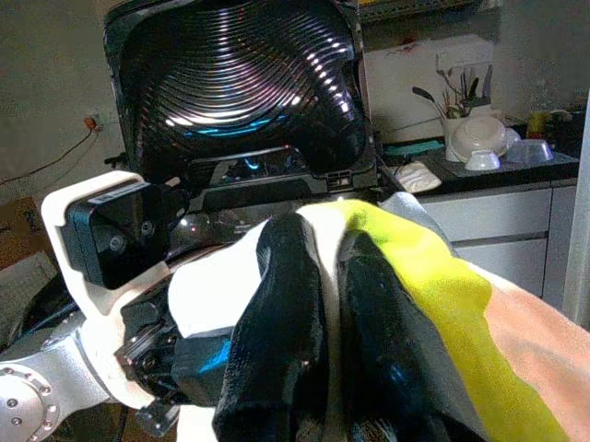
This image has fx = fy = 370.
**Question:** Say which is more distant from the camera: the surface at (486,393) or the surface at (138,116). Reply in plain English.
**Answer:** Seen from the camera, of the surface at (486,393) and the surface at (138,116) the further one is the surface at (138,116).

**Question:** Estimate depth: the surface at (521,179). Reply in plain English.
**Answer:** The camera's distance to the surface at (521,179) comes out to 87.3 centimetres.

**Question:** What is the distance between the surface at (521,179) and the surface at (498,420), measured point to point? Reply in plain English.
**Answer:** The surface at (521,179) and the surface at (498,420) sit about 94.1 centimetres from each other.

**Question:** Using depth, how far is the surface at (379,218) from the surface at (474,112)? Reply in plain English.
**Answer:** Measured point to point, the surface at (379,218) and the surface at (474,112) are 160.4 centimetres apart.

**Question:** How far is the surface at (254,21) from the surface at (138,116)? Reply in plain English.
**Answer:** Going straight from the surface at (254,21) to the surface at (138,116) covers 27.8 centimetres.

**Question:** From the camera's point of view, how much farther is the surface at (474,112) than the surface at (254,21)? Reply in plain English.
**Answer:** How much farther the surface at (474,112) is than the surface at (254,21) from the camera: 83.9 centimetres.

